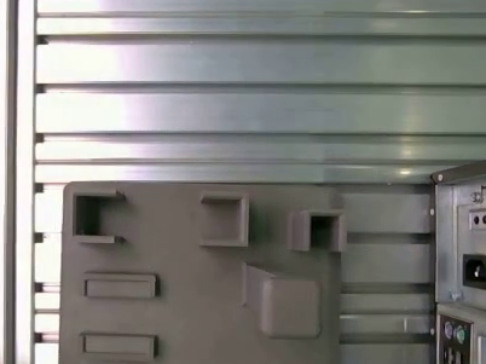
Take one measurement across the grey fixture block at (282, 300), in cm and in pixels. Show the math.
Actual span ≈ 3.1 cm
Opposite edges: (282, 275), (282, 338)
Span in the image = 338 − 275 = 63 px
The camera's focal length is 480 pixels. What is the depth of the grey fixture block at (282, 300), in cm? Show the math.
Depth = focal length × actual span / span in the image = 480 × 3.1 / 63 = 23.6 cm
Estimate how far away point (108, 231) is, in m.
0.374
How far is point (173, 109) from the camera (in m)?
0.382
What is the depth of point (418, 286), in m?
0.377
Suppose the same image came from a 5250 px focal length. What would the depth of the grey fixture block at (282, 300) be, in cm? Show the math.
Depth = focal length × actual span / span in the image = 5250 × 3.1 / 63 = 258.3 cm
